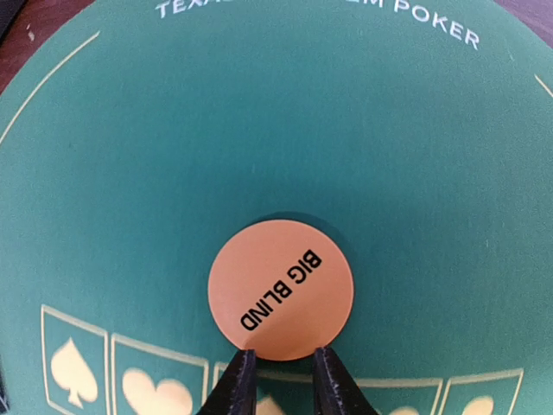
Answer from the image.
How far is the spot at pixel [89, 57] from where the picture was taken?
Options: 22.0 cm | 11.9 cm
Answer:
11.9 cm
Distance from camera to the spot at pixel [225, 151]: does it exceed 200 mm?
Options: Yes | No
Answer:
No
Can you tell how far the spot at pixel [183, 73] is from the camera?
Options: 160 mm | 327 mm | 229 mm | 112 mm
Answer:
112 mm
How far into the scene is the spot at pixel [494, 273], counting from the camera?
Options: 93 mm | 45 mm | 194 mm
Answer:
93 mm
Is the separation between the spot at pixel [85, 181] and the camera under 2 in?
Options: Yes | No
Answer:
No
